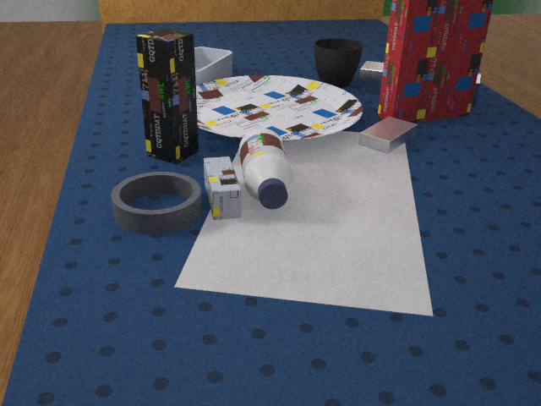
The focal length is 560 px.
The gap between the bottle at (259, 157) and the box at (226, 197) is 0.009 meters.
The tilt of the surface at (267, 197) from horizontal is 90 deg.
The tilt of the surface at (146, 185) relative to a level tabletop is 90 deg.
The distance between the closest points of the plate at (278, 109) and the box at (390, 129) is 0.019 meters.
